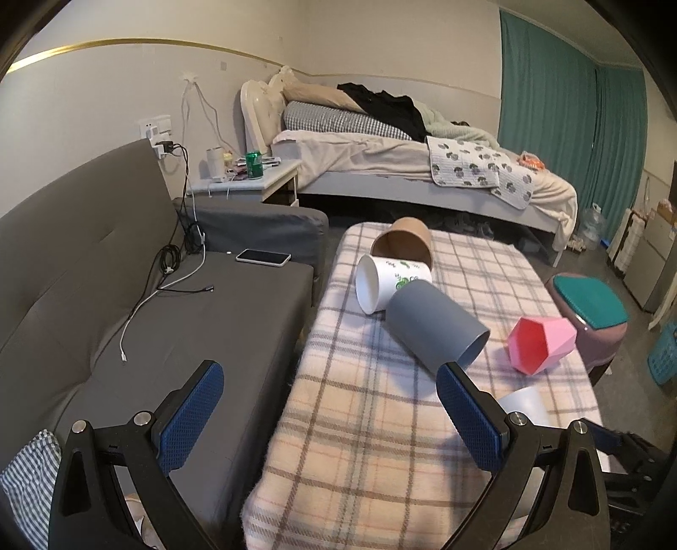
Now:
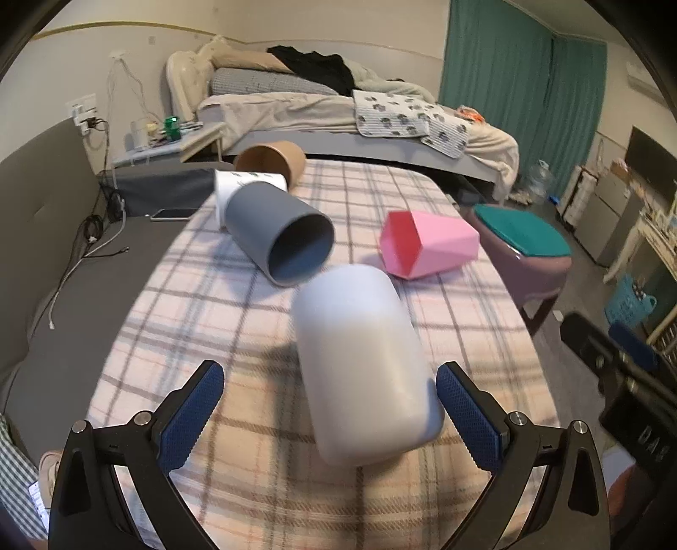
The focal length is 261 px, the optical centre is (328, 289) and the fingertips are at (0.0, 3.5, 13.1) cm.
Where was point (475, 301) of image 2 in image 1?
[568, 388]
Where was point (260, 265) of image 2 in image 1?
[427, 364]
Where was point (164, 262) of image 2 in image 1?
[314, 346]
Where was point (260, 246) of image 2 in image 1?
[439, 353]
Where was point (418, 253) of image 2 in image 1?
[544, 359]
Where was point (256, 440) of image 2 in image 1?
[438, 511]
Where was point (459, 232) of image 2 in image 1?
[567, 334]
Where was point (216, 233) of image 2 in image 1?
[362, 317]
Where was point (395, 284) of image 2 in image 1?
[519, 378]
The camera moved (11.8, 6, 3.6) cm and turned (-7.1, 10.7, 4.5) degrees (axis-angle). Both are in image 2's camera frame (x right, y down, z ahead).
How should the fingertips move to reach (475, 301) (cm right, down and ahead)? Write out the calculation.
Match in image 1: (568, 388)
Lens distortion: too large to triangulate
Depth by eye ≈ 23.6 cm
Right of the camera ≈ 15.0 cm
Down from the camera ≈ 1.2 cm
Offset = (right, down, depth) - fingertips = (15.0, 1.2, 23.6) - (0.0, 3.5, 13.1) = (15.0, -2.3, 10.5) cm
Between the fingers? no
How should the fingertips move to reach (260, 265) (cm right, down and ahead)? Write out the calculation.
Match in image 1: (427, 364)
Lens distortion: too large to triangulate
Depth by eye ≈ 21.2 cm
Right of the camera = (x - centre x) × depth / focal length = (260 - 328) × 21.2 / 261 = -5.5 cm
Down from the camera = (y - centre y) × depth / focal length = (265 - 289) × 21.2 / 261 = -1.9 cm
Offset = (right, down, depth) - fingertips = (-5.5, -1.9, 21.2) - (0.0, 3.5, 13.1) = (-5.5, -5.4, 8.1) cm
Between the fingers? no
